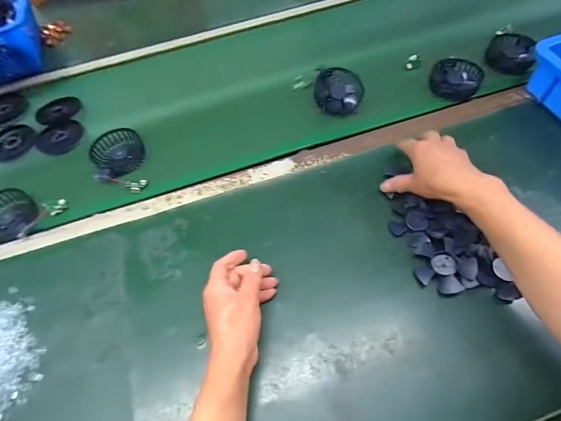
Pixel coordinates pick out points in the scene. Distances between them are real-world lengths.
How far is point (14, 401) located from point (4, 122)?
1.786 ft

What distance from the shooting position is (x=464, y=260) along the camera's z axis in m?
0.424

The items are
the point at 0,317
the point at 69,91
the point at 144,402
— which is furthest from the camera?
the point at 69,91

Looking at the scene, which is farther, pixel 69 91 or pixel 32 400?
pixel 69 91

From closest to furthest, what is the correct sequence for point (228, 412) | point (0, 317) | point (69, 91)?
point (228, 412), point (0, 317), point (69, 91)

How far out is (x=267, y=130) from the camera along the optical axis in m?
0.718

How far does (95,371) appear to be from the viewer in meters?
0.402

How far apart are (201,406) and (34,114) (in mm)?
656

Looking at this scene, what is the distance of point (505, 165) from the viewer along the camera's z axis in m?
0.551

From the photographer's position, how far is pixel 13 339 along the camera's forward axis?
422 millimetres

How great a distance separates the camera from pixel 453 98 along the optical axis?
600mm

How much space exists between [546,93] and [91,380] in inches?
31.23

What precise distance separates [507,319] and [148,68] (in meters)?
0.801

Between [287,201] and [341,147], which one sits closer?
[287,201]

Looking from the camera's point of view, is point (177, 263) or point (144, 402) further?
point (177, 263)

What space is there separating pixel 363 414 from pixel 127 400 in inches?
10.77

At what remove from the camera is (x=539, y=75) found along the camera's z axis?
21.78 inches

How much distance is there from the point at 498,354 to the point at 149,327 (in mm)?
427

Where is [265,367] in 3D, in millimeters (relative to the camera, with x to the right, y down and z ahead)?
(-18, 186, 394)

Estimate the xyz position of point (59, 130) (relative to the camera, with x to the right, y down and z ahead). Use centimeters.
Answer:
(-42.3, -15.3, 63.6)

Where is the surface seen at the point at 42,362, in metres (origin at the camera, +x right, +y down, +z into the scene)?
(-0.295, 0.189, 0.412)

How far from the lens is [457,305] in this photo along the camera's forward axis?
414 mm

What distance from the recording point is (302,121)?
0.698 meters
